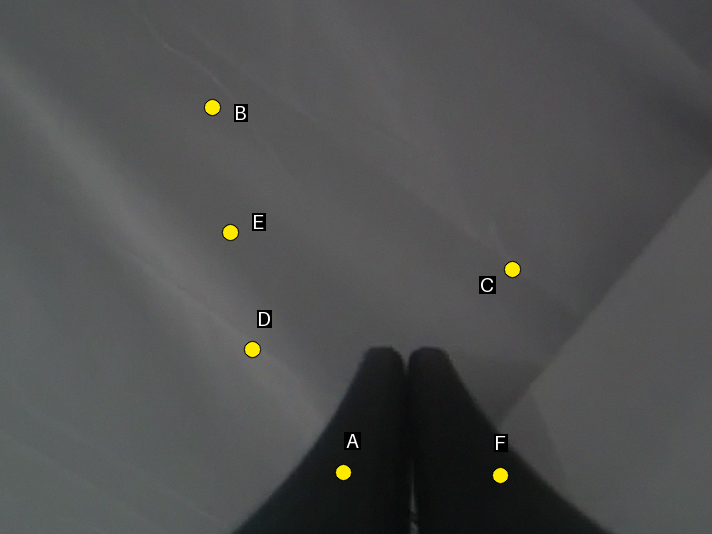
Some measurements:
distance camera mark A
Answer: 85 millimetres
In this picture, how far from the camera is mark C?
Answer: 813 millimetres
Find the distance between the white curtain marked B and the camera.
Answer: 779 millimetres
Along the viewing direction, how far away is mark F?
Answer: 81 millimetres
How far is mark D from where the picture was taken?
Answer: 848 millimetres
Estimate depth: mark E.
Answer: 816 millimetres
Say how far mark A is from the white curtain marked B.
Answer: 737 millimetres
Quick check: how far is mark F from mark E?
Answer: 754 millimetres
